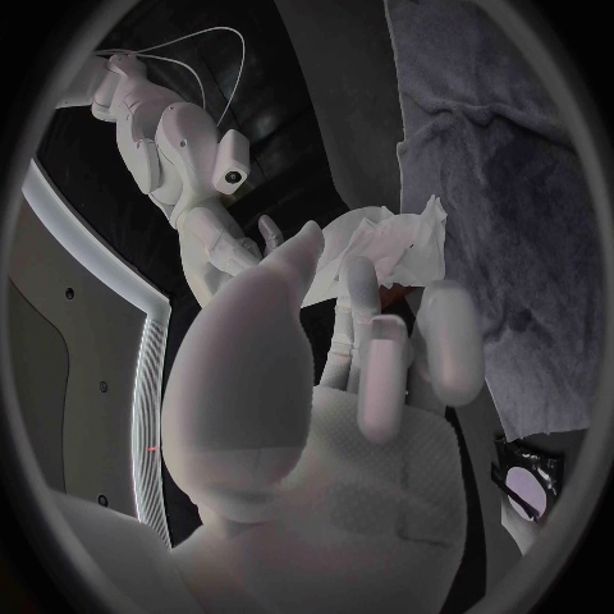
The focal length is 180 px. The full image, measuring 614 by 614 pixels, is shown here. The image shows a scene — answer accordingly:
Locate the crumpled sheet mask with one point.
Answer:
[384,244]

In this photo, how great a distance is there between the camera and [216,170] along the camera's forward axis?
0.151 m

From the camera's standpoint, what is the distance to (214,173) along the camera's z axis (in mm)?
154
